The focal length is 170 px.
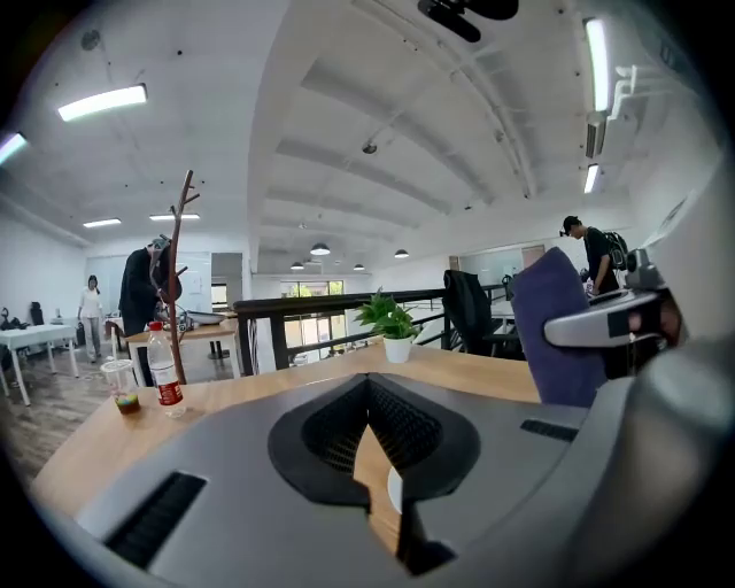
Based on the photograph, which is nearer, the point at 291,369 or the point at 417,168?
the point at 291,369

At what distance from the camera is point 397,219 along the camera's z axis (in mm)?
5564

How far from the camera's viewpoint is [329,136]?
2.32m

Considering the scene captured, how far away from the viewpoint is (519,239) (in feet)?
12.53

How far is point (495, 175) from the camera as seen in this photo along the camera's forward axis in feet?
10.12

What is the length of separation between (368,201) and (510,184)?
3.91 meters

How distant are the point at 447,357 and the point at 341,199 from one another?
4.72 m

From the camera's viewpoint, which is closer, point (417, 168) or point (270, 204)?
point (417, 168)

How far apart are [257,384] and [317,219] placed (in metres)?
5.31

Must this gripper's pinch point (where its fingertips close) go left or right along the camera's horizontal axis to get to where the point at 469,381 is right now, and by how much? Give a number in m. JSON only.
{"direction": "right", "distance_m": 0.283}

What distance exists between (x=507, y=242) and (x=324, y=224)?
554.4 centimetres

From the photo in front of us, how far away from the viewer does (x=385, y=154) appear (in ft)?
9.41

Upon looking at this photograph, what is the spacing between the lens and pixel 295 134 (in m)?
2.18

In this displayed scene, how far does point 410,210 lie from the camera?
5167 mm

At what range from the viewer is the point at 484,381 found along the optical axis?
39.8 centimetres

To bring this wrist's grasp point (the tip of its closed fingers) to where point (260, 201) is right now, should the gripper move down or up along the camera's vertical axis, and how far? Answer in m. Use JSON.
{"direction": "up", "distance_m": 1.135}

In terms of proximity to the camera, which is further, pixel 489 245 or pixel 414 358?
pixel 489 245

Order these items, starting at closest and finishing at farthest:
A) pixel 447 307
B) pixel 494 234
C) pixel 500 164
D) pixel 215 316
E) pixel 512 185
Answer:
pixel 447 307 → pixel 215 316 → pixel 500 164 → pixel 512 185 → pixel 494 234

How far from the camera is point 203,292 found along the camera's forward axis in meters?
3.63

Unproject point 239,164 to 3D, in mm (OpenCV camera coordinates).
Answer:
(-2359, -2353, 2380)

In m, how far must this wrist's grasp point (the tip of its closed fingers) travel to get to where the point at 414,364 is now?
0.54

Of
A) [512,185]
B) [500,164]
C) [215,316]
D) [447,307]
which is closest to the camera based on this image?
[447,307]

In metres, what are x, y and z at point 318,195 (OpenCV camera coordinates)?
(-1.208, -2.431, 4.042)

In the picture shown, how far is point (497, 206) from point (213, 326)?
6.71 metres

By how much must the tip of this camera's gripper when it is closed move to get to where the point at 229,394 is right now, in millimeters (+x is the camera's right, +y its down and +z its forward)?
(-392, 240, 259)

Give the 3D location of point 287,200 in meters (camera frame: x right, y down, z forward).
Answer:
(-1.909, -2.206, 3.752)

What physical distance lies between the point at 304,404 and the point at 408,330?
0.56 m
